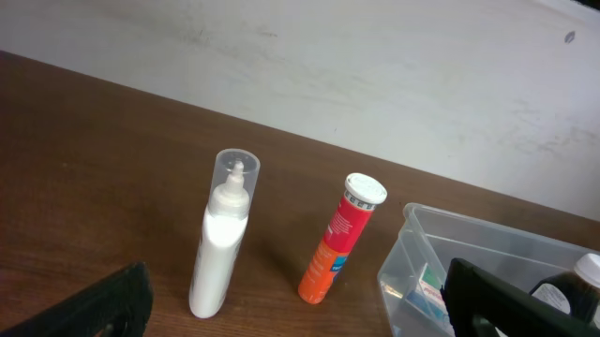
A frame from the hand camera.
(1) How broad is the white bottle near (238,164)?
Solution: 1.0 inches
